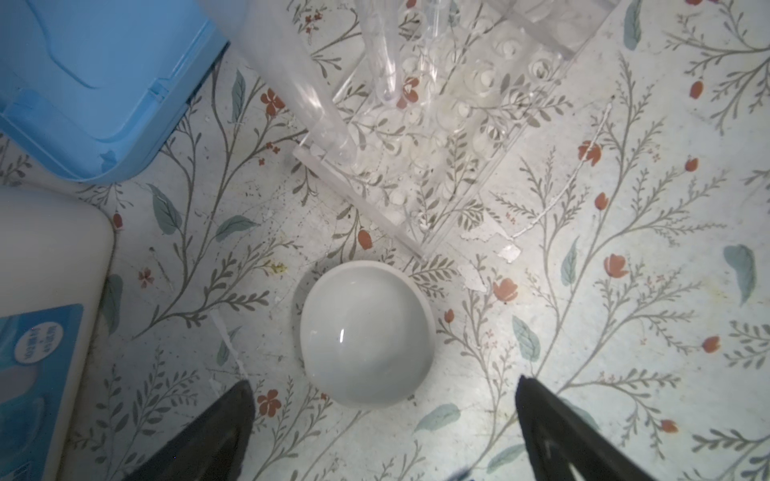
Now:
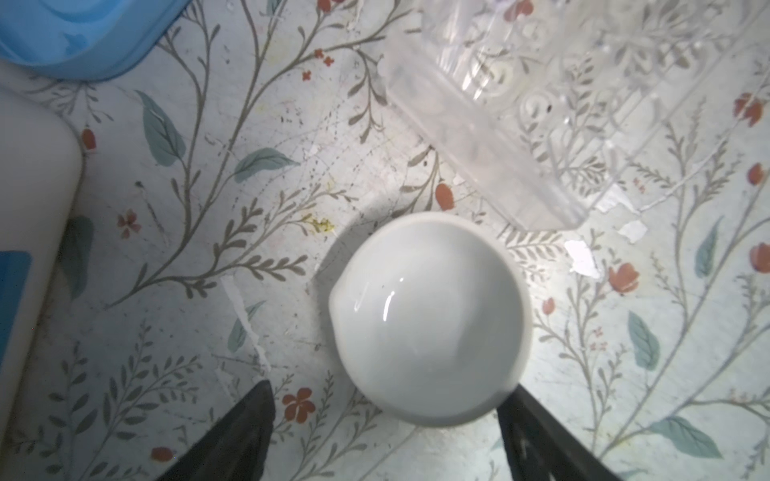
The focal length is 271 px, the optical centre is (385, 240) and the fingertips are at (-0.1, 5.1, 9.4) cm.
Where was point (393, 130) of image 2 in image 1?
[324, 194]
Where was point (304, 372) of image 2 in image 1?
[271, 377]
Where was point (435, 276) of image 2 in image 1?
[364, 305]
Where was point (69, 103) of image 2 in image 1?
[105, 197]
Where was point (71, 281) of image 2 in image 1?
[109, 321]
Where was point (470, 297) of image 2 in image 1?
[390, 318]
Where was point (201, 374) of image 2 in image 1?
[199, 383]
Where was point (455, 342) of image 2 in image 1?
[382, 352]
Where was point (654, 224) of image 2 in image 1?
[525, 247]
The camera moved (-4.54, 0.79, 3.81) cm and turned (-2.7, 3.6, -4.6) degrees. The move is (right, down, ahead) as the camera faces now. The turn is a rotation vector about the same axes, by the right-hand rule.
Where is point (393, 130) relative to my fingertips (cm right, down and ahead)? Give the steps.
Match in image 1: (324, 194)
Lens distortion: small
With the camera's turn undone = (324, 194) rotated by (2.7, -3.6, 4.6) degrees = (310, 174)
Shift in x = 310 − 393 = -83 px
Pixels from centre = 310 − 385 = -75 px
Depth = (focal length × move right − pixels from centre × move ahead) / shift = (271 × (-4.54) − (-75) × 3.81) / (-83) = (-1230.34 − (-285.75)) / (-83) = -944.59 / (-83) = 11.4 cm
Right of the camera ≈ 0.3 cm
Down from the camera ≈ -4.3 cm
From the fingertips = (right, down, depth) − fingertips = (0.3, -4.3, 11.4) − (-0.1, 5.1, 9.4) = (0.4, -9.4, 2.0) cm
Between the fingers? no
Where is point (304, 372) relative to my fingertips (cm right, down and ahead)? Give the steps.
Match in image 1: (271, 377)
Lens distortion: small
With the camera's turn undone = (271, 377) rotated by (2.7, -3.6, 4.6) degrees = (243, 355)
Shift in x = 243 − 304 = -61 px
Pixels from centre = 243 − 385 = -142 px
Depth = (focal length × move right − pixels from centre × move ahead) / shift = (271 × (-4.54) − (-142) × 3.81) / (-61) = (-1230.34 − (-541.02)) / (-61) = -689.32 / (-61) = 11.3 cm
Right of the camera ≈ -3.4 cm
Down from the camera ≈ 5.1 cm
From the fingertips = (right, down, depth) − fingertips = (-3.4, 5.1, 11.3) − (-0.1, 5.1, 9.4) = (-3.3, 0.0, 1.9) cm
Between the fingers? no
